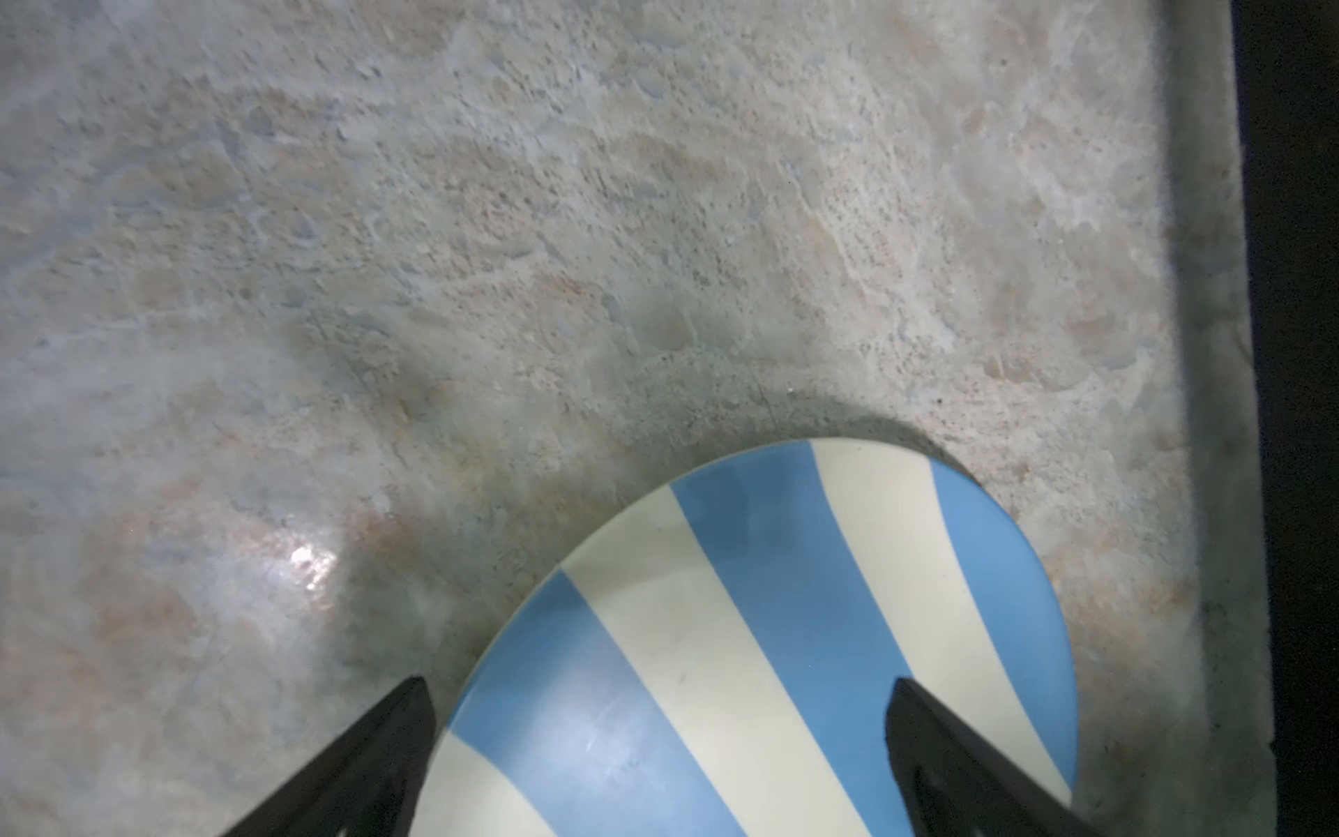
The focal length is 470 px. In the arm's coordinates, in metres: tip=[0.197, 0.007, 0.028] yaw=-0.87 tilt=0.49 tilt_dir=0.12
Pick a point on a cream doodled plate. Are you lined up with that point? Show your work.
Cream doodled plate: at (676, 692)
Going straight down, the gripper lands at: (634, 654)
Offset right in the picture ≈ 0.010 m
Offset up in the picture ≈ -0.011 m
Picture right, in the arm's axes = (cos(yaw), sin(yaw)) = (cos(-0.87), sin(-0.87)) = (0.645, -0.764)
Picture up, in the arm's axes = (-sin(yaw), cos(yaw)) = (0.764, 0.645)
Move = offset right * picture right + offset up * picture up = 0.010 * (0.645, -0.764) + (-0.011) * (0.764, 0.645) = (-0.002, -0.015) m
Goal = tip + move = (0.197, 0.007) + (-0.002, -0.015) = (0.195, -0.008) m
Distance to move = sqrt((-0.002)^2 + (-0.015)^2) = 0.015 m
Lined up (within 0.02 m)? 0.015 < 0.02, so yes
